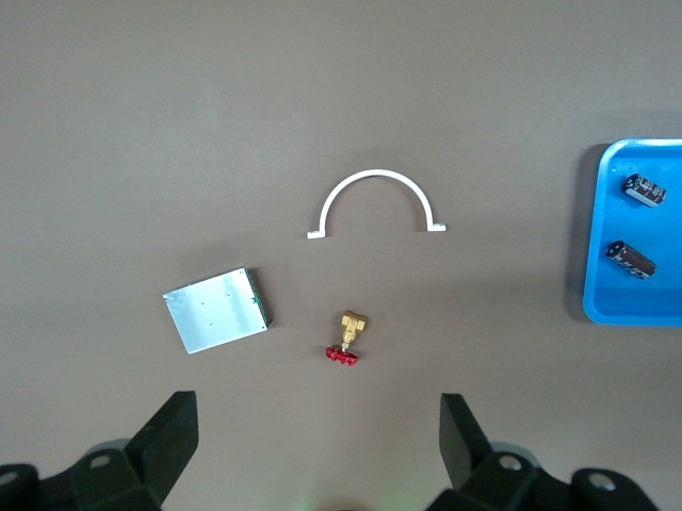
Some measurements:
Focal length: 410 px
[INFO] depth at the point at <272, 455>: 69 centimetres
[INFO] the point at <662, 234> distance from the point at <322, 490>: 67 centimetres
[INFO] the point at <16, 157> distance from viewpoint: 61 centimetres
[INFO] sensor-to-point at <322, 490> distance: 70 centimetres
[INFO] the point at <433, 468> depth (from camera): 68 centimetres
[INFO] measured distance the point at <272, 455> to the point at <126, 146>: 54 centimetres
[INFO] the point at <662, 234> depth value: 60 centimetres
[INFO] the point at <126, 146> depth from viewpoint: 60 centimetres
